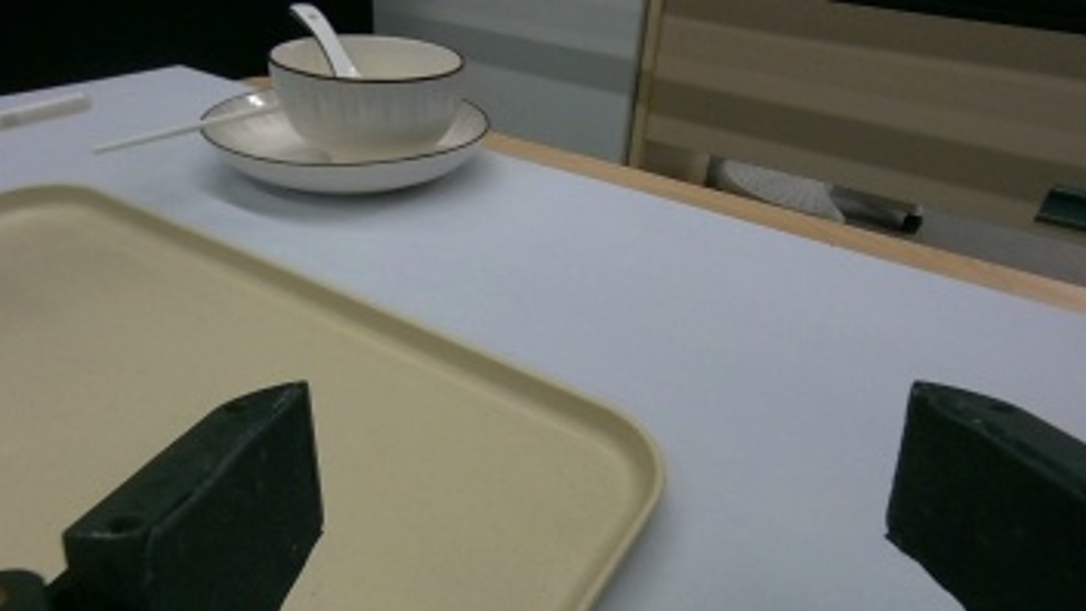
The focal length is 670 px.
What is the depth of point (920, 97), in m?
1.17
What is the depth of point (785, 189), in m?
1.82
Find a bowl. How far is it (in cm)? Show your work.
Position in the image: (381, 115)
Edges: (279, 95), (461, 95)
Size in the image = 461 - 279 = 182 px
Real size ≈ 10.1 cm
Distance = focal length · real size / size in the image = 670 · 10.1 / 182 = 37.2 cm
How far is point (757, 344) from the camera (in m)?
0.30
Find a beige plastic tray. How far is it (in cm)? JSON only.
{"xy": [91, 322], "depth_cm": 27.7}
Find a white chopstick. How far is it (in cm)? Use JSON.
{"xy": [260, 109], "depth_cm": 44.4}
